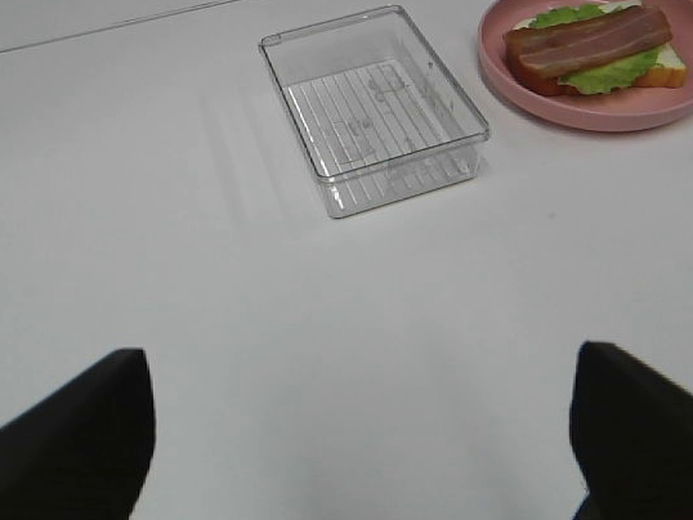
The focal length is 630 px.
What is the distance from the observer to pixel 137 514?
14.01 inches

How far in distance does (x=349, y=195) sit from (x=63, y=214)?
0.22 metres

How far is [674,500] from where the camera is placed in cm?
8.9

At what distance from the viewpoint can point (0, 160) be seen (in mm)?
544

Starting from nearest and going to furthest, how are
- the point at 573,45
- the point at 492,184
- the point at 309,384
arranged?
the point at 309,384
the point at 492,184
the point at 573,45

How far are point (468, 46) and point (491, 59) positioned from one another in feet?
0.15

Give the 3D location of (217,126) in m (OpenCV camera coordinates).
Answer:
(-0.113, -0.116, 0.551)

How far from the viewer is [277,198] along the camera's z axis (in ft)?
1.62

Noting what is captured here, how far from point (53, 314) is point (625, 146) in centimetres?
44.3

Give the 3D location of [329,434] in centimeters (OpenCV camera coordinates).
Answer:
(-1.0, 10.0, 37.4)

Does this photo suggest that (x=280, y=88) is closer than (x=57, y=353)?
No

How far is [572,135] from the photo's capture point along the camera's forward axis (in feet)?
1.68

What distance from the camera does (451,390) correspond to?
1.261 feet

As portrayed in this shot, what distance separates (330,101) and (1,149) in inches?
11.21

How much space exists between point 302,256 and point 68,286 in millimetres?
164

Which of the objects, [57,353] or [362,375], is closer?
[362,375]

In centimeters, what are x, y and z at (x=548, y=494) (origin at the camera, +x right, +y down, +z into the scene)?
(10.7, 12.4, 34.5)

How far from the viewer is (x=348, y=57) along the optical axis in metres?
0.58

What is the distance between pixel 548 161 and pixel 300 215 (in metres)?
0.20

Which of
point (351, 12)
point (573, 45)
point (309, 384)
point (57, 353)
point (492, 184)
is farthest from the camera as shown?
point (351, 12)

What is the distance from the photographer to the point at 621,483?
0.10m

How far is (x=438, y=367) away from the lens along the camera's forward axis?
0.40 m

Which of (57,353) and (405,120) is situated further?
(405,120)
